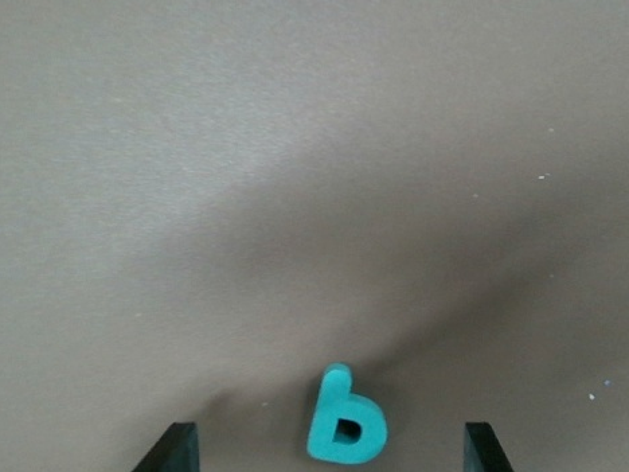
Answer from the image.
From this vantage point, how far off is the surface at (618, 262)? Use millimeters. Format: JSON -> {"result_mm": 171}
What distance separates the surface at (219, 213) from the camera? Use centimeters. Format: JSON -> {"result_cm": 17}
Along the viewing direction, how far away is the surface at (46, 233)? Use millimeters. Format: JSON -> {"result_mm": 172}
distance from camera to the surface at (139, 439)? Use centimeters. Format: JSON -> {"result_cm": 18}
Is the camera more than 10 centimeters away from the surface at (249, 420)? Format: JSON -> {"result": true}
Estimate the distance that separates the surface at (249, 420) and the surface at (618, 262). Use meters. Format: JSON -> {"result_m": 0.14}
